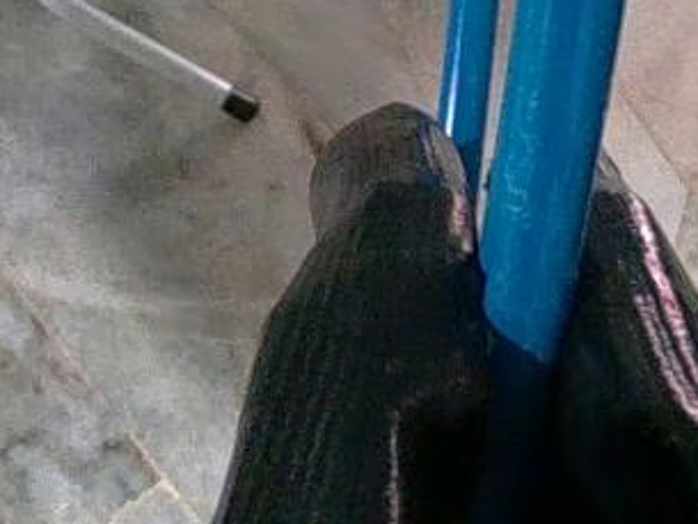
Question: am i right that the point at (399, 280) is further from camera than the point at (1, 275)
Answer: No

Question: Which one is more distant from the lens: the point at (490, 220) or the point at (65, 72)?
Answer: I think the point at (65, 72).

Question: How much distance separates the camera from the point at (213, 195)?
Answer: I'd estimate 81.3 cm.

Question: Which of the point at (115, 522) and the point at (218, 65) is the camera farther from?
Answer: The point at (218, 65) is farther.

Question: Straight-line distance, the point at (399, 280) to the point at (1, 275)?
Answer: Close to 78.3 cm.

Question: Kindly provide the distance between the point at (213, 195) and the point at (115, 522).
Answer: Close to 27.1 cm.

